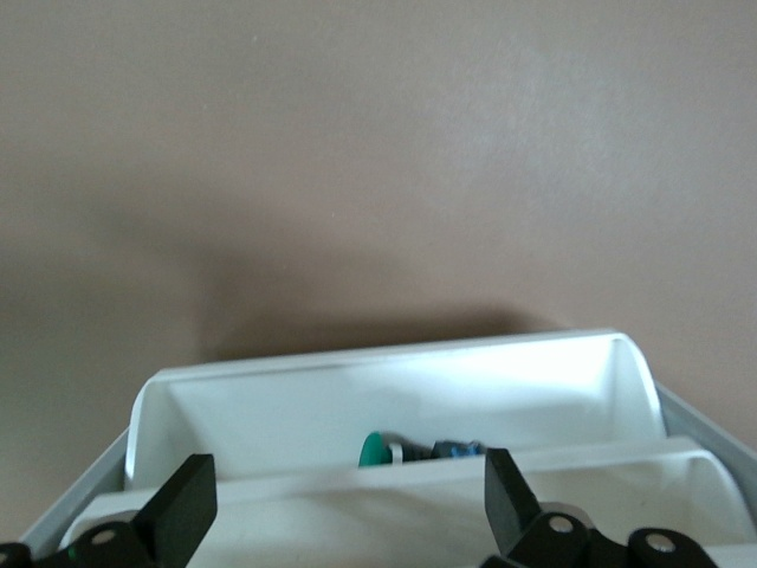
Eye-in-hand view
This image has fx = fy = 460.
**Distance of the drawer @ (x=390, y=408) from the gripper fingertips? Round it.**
3 in

